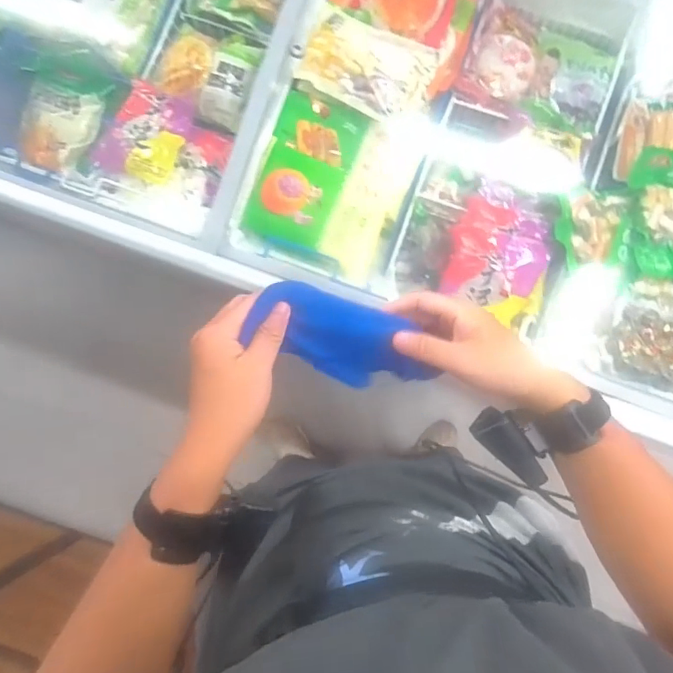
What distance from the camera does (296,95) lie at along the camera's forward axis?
2.980ft

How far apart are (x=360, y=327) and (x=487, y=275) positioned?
1.686ft

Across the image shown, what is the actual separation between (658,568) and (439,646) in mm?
208

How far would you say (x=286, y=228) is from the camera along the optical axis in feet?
2.711

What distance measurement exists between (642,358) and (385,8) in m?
0.778

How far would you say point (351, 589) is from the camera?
0.331 meters

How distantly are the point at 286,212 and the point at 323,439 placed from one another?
895 mm

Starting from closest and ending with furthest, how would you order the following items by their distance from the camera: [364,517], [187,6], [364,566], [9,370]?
[364,566]
[364,517]
[187,6]
[9,370]

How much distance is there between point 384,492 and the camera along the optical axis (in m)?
0.455

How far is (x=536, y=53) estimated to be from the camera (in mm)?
962

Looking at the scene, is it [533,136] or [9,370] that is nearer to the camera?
[533,136]

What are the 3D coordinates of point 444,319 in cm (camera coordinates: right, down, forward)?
(9.2, -1.4, 41.0)

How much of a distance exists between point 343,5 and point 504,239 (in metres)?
0.551

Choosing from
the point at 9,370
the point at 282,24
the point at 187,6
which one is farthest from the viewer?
the point at 9,370

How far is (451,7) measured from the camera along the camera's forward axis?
2.887 feet

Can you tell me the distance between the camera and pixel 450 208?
993 mm

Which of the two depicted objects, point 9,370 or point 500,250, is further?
point 9,370

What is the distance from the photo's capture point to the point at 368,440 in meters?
1.566

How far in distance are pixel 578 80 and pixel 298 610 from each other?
3.457 ft

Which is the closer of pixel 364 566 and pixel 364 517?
pixel 364 566

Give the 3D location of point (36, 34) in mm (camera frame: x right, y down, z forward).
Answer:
(-634, -636, 1016)

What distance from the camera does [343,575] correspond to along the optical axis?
343 mm

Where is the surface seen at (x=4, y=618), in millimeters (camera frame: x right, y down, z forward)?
(-704, 598, 1023)
